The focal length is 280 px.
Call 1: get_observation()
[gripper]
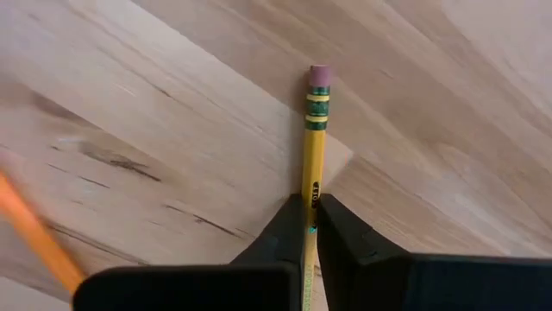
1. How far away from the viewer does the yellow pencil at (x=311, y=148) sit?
9.5 cm
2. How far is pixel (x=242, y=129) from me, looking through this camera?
10.0 cm
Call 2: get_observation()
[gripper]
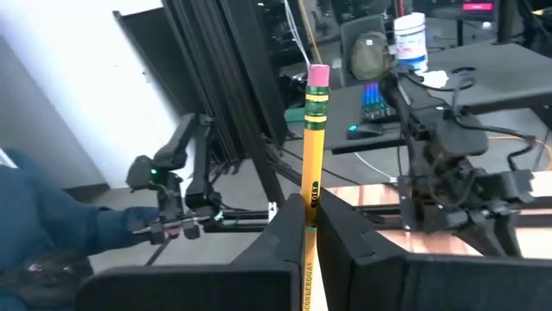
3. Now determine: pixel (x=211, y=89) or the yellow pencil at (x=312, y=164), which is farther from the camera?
pixel (x=211, y=89)
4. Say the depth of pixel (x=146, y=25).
280.2 cm
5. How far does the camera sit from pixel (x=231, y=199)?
272.6 cm
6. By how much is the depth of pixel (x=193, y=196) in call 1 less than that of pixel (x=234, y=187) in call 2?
279.6 cm
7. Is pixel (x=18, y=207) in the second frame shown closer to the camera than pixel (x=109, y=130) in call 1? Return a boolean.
false
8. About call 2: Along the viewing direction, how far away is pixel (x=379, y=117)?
102.3 cm
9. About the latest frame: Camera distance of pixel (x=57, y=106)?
308.2 cm
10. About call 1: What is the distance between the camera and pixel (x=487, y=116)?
9.7 cm
